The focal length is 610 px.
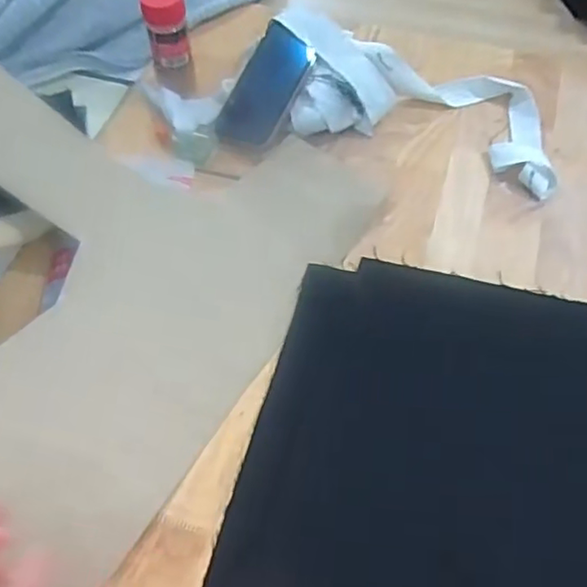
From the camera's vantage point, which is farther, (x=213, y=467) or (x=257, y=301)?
(x=257, y=301)

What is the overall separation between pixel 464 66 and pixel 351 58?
0.526 ft

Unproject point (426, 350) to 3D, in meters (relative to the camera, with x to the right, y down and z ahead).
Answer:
(0.105, 0.045, 0.482)

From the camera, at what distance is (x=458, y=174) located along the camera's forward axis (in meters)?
0.60

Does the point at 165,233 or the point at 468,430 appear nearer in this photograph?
the point at 468,430

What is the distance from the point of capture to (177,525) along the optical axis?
16.65 inches

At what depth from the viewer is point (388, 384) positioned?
1.539 ft

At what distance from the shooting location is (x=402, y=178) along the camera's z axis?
1.944 ft

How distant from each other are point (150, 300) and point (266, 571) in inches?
8.87

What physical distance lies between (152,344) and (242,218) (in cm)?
15.1

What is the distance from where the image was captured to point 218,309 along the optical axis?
511 millimetres

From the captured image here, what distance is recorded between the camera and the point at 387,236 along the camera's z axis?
0.56 meters

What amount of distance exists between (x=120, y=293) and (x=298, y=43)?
0.31m

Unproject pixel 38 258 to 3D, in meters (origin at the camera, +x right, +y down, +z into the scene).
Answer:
(-0.226, -0.032, 0.544)

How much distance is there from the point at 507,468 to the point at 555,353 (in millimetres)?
107

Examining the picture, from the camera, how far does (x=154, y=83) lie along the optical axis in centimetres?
64.9

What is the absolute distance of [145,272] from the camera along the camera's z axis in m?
0.51

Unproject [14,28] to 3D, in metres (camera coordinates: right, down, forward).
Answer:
(-0.294, -0.279, 0.646)

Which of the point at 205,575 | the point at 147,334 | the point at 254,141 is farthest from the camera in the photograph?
the point at 254,141

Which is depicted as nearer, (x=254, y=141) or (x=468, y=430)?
(x=468, y=430)

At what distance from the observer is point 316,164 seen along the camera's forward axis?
23.51 inches

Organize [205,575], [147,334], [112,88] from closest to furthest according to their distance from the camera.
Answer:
[205,575], [147,334], [112,88]

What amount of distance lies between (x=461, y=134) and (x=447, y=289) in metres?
0.20
